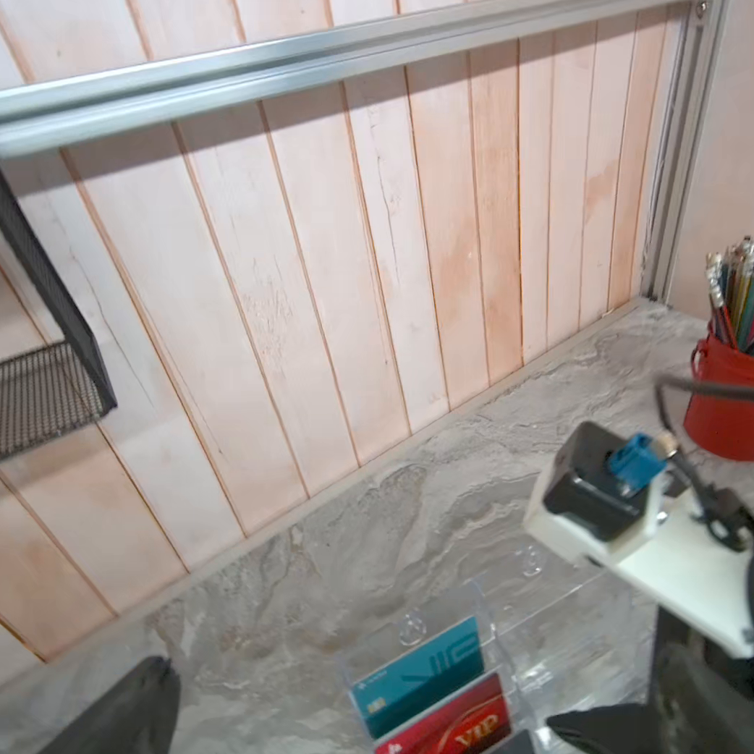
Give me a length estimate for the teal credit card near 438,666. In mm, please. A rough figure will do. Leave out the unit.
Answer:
83
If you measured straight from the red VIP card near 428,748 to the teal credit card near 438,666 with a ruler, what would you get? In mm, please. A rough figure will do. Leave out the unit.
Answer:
43
